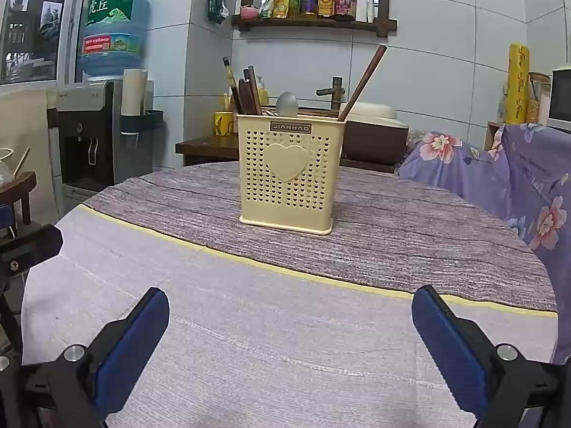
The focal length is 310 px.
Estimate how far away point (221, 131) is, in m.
1.330
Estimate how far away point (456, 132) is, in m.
1.257
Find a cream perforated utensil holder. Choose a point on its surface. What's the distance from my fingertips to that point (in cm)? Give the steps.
Where the fingertips would meet: pixel (292, 286), depth: about 12.9 cm
Cream perforated utensil holder: pixel (288, 156), depth: about 39.3 cm
Ahead = object depth - fingertip depth = 39.3 - 12.9 = 26.4 cm
Right of the fingertips: about -0.4 cm
Down from the fingertips: about -9.7 cm
Total distance = sqrt(ahead^2 + right^2 + down^2) = sqrt(26.4^2 + (-0.4)^2 + (-9.7)^2) = 28.1 cm
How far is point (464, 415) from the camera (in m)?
0.144
